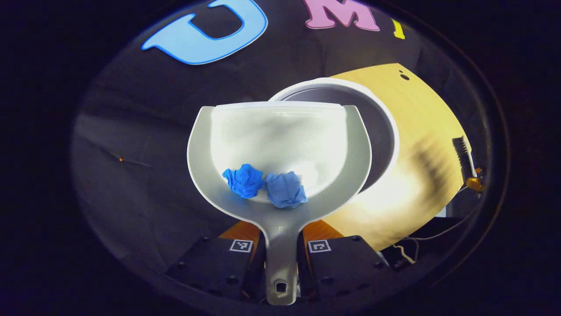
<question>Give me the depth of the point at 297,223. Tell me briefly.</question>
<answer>Close to 10.0 centimetres.</answer>
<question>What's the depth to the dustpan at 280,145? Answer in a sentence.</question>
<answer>The dustpan at 280,145 sits about 14.2 centimetres away.</answer>
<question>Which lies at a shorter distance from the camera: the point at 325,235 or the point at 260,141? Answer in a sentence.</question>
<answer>That's the point at 325,235.</answer>
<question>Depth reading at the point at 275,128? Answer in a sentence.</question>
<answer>It's roughly 14.2 centimetres from the lens.</answer>
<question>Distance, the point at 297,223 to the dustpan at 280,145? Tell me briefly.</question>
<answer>About 8.6 centimetres, straight-line.</answer>
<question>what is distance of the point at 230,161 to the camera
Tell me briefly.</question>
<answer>14.2 centimetres or so.</answer>
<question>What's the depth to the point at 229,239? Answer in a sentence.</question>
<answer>It's 7.4 centimetres away.</answer>
